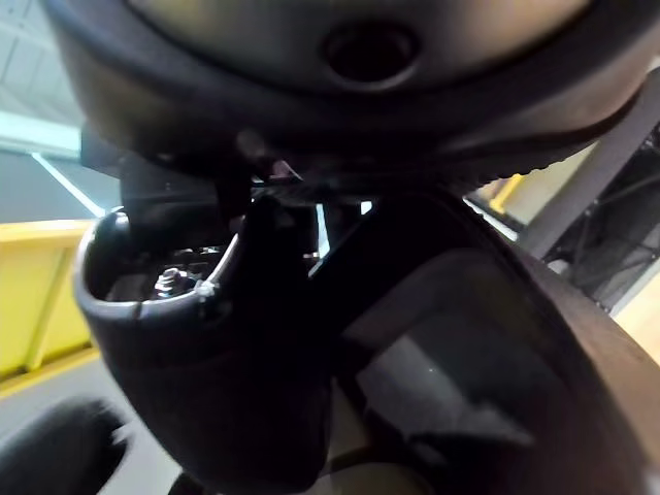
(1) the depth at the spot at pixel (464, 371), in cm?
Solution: Around 7.7 cm
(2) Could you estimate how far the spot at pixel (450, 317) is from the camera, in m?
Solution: Around 0.080 m
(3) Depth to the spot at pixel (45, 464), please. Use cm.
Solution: Around 6.5 cm
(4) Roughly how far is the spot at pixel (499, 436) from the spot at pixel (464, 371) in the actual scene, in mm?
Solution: Around 16 mm
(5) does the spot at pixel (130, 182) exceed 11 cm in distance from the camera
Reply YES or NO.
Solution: NO
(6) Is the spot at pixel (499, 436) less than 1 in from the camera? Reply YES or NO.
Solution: NO
